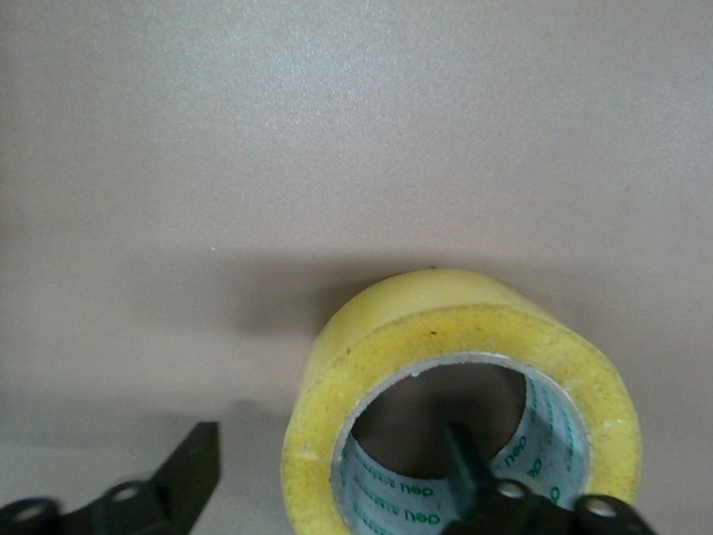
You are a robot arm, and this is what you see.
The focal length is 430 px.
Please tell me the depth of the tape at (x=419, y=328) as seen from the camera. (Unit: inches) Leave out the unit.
4.6
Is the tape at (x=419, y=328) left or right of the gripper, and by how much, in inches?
right 1.0
